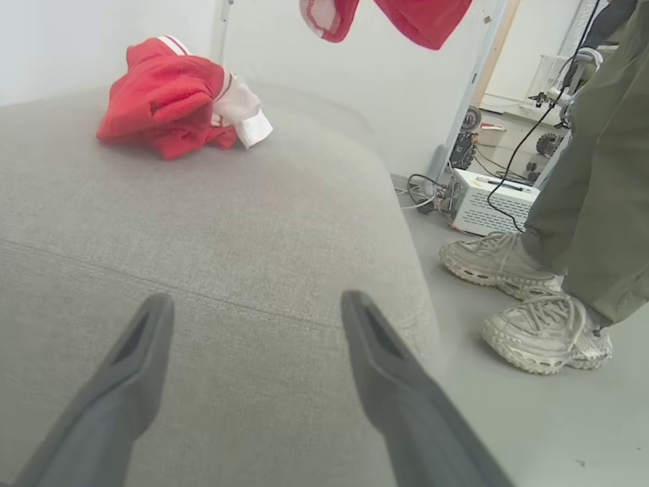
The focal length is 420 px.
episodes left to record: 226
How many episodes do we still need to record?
226 episodes

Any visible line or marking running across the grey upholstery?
Yes, a thin seam runs across the grey fabric.

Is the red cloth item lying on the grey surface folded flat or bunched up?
bunched up

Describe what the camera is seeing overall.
Two dark gripper fingers point over a grey fabric-covered surface with a crumpled red and white cloth item at its far end, and more red fabric hangs into view at the top. A person in olive trousers and pale sneakers stands on the right. Behind are white panels, a white vented box, cables and some wheeled equipment.

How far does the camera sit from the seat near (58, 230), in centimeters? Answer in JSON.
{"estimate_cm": 26.7}

